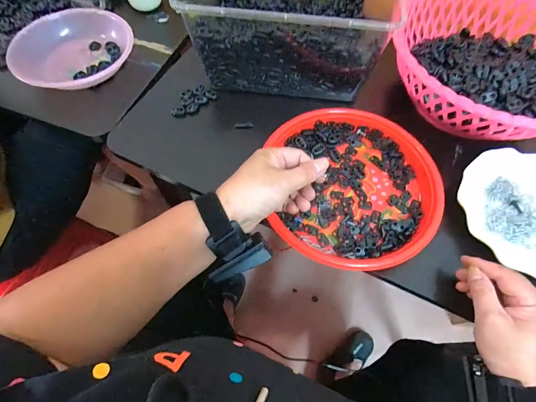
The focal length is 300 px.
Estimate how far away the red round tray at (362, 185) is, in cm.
41.0
